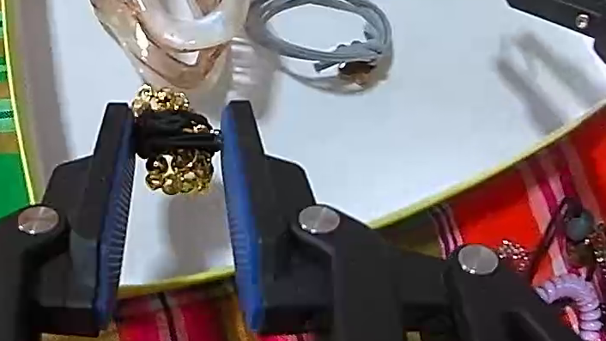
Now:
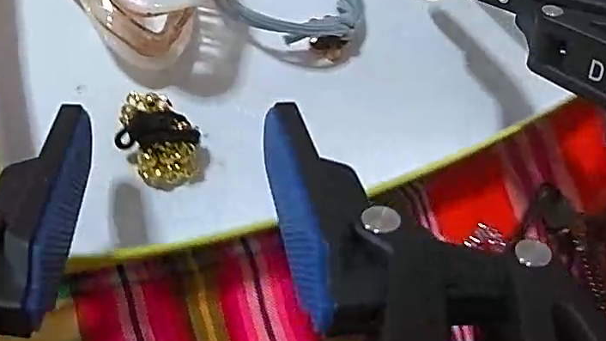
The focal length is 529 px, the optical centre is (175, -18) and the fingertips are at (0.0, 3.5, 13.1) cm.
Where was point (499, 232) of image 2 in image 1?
[522, 247]
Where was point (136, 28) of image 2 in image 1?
[172, 62]
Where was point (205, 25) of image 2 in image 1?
[237, 54]
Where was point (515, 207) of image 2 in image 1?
[539, 222]
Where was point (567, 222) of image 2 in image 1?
[588, 233]
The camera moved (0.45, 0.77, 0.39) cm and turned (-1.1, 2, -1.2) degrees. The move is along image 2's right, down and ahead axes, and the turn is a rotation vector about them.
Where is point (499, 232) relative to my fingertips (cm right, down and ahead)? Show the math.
Same point in image 1: (522, 247)
Lens distortion: too large to triangulate
Depth by eye: about 15.2 cm
Right of the camera: about 11.9 cm
Down from the camera: about 9.2 cm
Offset = (right, down, depth) - fingertips = (11.9, 9.2, 15.2) - (0.0, 3.5, 13.1) = (11.9, 5.7, 2.1) cm
If I closed now, would that point be between the fingertips? no
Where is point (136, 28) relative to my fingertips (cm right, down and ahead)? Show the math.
Same point in image 1: (172, 62)
Lens distortion: small
Corrected for the turn = (172, 62) rotated by (1.1, -2, 1.2) degrees = (152, 51)
Parallax in y = 51 - 28 = 23 px
Pixels from centre = 51 - (-18) = 69 px
Depth = (focal length * move down - pixels from centre * move ahead) / parallax = (529 * 0.77 - 69 * 0.39) / 23 = (407.33 - 26.91) / 23 = 380.42 / 23 = 16.5 cm
Right of the camera = (x - centre x) * depth / focal length = (136 - 175) * 16.5 / 529 = -1.2 cm
Down from the camera = (y - centre y) * depth / focal length = (28 - (-18)) * 16.5 / 529 = 1.4 cm
Offset = (right, down, depth) - fingertips = (-1.2, 1.4, 16.5) - (0.0, 3.5, 13.1) = (-1.2, -2.1, 3.4) cm
If I closed now, would that point be between the fingertips? no
